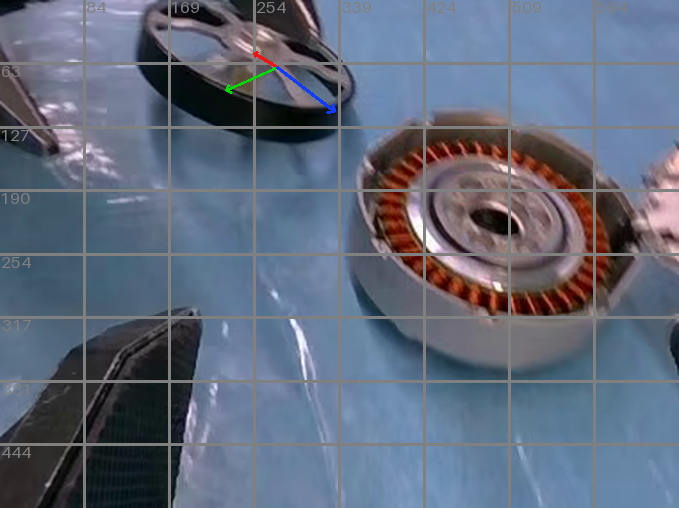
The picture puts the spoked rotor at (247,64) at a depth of 26.1cm.
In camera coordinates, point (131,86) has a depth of 28.6cm.
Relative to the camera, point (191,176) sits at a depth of 25.9cm.
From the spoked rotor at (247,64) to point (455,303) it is 12.2cm.
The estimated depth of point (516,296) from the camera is 20.9cm.
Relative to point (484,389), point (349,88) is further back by 6.3cm.
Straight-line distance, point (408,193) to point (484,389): 6.7cm.
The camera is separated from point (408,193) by 23.0cm.
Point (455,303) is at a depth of 20.3cm.
